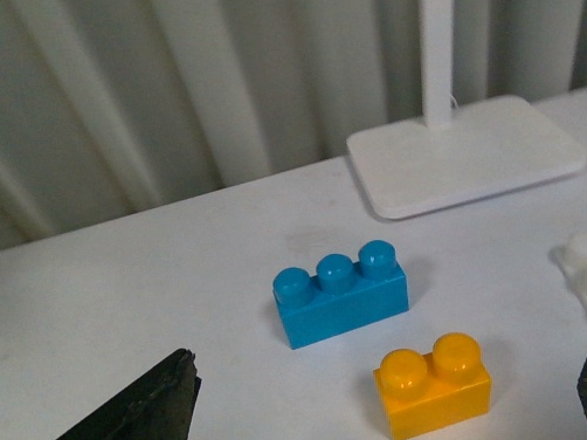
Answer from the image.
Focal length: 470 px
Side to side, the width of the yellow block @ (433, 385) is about 2.5 inches.
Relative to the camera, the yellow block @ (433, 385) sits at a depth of 10.5 inches.
